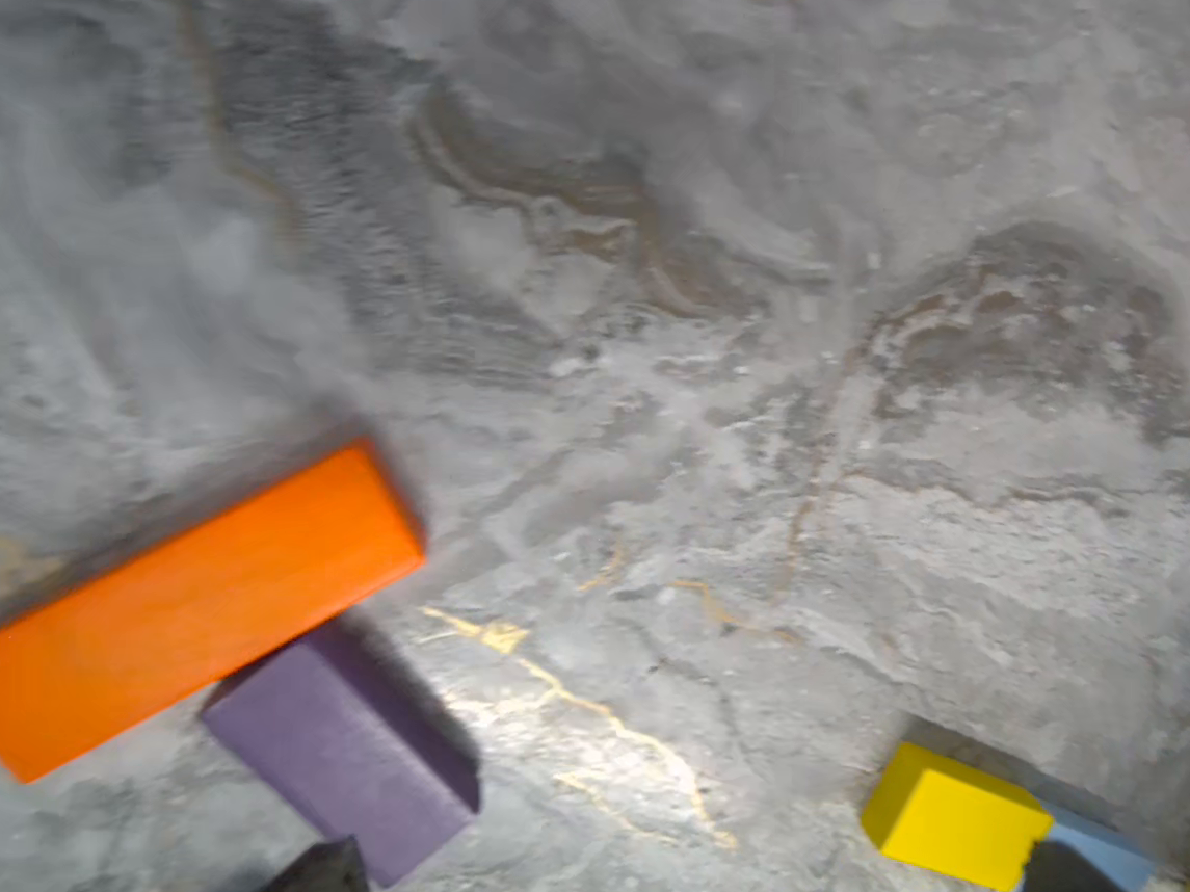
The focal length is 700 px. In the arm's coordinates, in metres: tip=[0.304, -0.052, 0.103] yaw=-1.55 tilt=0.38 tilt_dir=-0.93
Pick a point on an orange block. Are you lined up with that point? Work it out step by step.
Orange block: at (274, 566)
Where the gripper would land: (581, 610)
Gap right in the picture ~ -0.066 m
Gap up in the picture ~ 0.023 m
Picture right, in the arm's axes = (cos(yaw), sin(yaw)) = (cos(-1.55), sin(-1.55)) = (0.021, -1.000)
Picture up, in the arm's axes = (-sin(yaw), cos(yaw)) = (1.000, 0.021)
Move = gap right * picture right + gap up * picture up = -0.066 * (0.021, -1.000) + 0.023 * (1.000, 0.021) = (0.022, 0.066) m
New position = tip + move = (0.304, -0.052) + (0.022, 0.066) = (0.326, 0.014) m
Length of the move = sqrt(0.022**2 + 0.066**2) = 0.070 m
Lined up (within 0.02 m)? 0.070 >= 0.02, so no
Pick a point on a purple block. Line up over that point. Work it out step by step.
Purple block: at (323, 726)
Where the gripper would land: (581, 610)
Gap right in the picture ~ -0.060 m
Gap up in the picture ~ -0.014 m
Picture right, in the arm's axes = (cos(yaw), sin(yaw)) = (cos(-1.55), sin(-1.55)) = (0.021, -1.000)
Picture up, in the arm's axes = (-sin(yaw), cos(yaw)) = (1.000, 0.021)
Move = gap right * picture right + gap up * picture up = -0.060 * (0.021, -1.000) + (-0.014) * (1.000, 0.021) = (-0.015, 0.060) m
New position = tip + move = (0.304, -0.052) + (-0.015, 0.060) = (0.289, 0.008) m
Length of the move = sqrt((-0.015)**2 + 0.060**2) = 0.062 m
Lined up before the move (within 0.02 m)? 0.062 >= 0.02, so no
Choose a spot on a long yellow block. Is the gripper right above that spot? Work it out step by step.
Long yellow block: at (947, 817)
Where the gripper would land: (581, 610)
Gap right in the picture ~ 0.108 m
Gap up in the picture ~ -0.073 m
Picture right, in the arm's axes = (cos(yaw), sin(yaw)) = (cos(-1.55), sin(-1.55)) = (0.021, -1.000)
Picture up, in the arm's axes = (-sin(yaw), cos(yaw)) = (1.000, 0.021)
Move = gap right * picture right + gap up * picture up = 0.108 * (0.021, -1.000) + (-0.073) * (1.000, 0.021) = (-0.071, -0.110) m
New position = tip + move = (0.304, -0.052) + (-0.071, -0.110) = (0.233, -0.162) m
Length of the move = sqrt((-0.071)**2 + (-0.110)**2) = 0.131 m
Lined up (within 0.02 m)? 0.131 >= 0.02, so no
